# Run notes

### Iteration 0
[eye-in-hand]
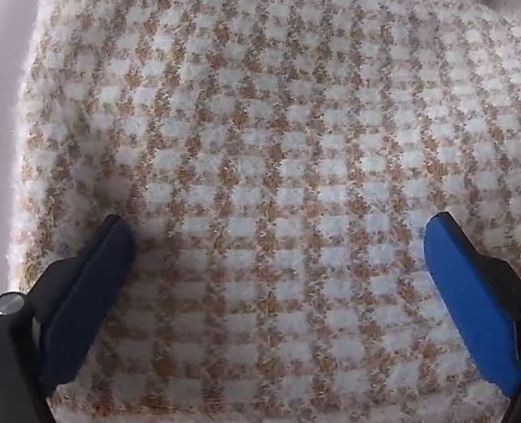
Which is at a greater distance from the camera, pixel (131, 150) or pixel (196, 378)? pixel (131, 150)
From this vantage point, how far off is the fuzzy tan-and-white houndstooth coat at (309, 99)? 147 mm
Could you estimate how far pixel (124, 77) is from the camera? 142 mm

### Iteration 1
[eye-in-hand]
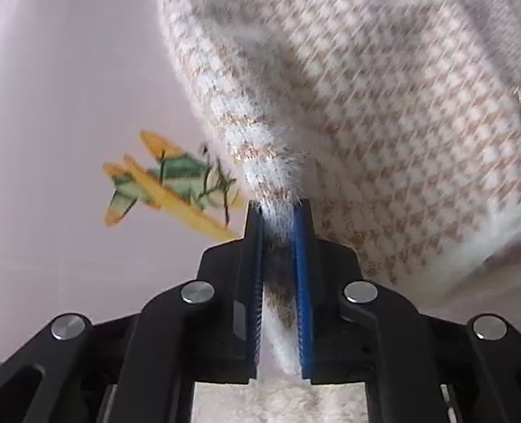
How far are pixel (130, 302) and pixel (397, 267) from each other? 112 mm
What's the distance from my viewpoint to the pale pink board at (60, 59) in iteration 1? 190 mm

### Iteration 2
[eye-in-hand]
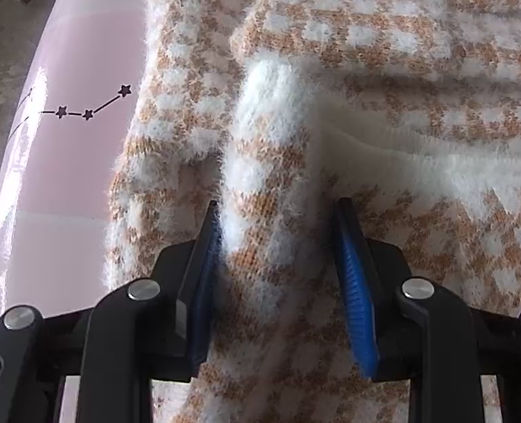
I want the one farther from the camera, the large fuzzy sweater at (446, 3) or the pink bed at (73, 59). the pink bed
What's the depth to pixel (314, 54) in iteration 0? 155 mm
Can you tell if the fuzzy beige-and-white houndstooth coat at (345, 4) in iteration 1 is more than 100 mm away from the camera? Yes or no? yes
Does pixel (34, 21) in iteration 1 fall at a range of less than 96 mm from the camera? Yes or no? no
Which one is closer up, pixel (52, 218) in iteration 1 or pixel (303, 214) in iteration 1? pixel (303, 214) in iteration 1
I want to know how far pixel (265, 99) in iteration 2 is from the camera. 106 mm
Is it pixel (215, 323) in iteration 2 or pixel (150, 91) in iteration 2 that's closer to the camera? pixel (215, 323) in iteration 2
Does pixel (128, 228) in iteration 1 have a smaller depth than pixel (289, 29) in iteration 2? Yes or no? no
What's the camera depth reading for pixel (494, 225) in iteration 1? 179 mm
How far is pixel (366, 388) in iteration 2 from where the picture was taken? 110 mm
